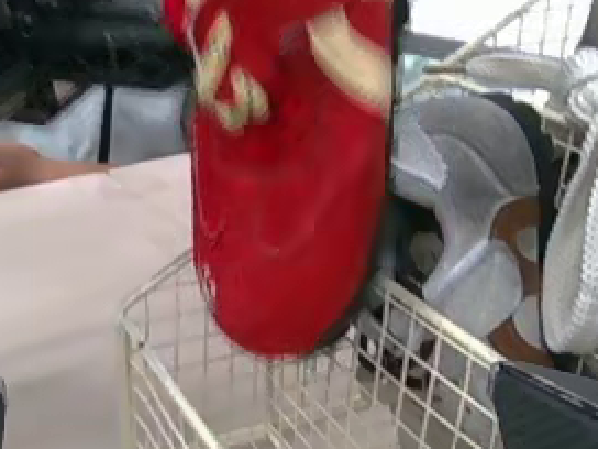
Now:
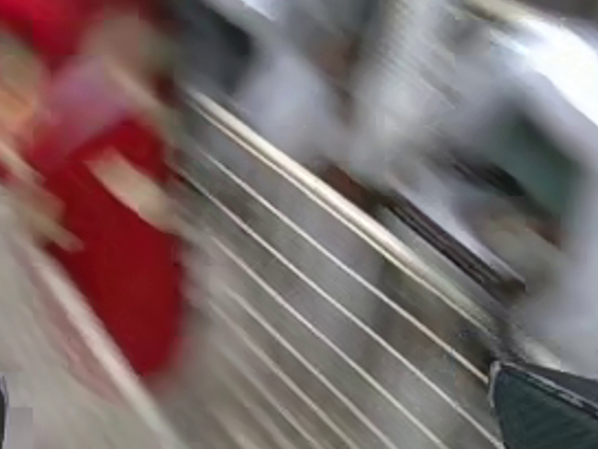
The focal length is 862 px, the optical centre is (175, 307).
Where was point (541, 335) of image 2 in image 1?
out of view
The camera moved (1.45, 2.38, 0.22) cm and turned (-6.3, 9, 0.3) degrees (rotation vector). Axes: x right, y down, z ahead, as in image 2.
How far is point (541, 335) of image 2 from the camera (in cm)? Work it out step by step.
Same point in image 1: out of view, so can't triangulate
Estimated depth ≈ 18.3 cm
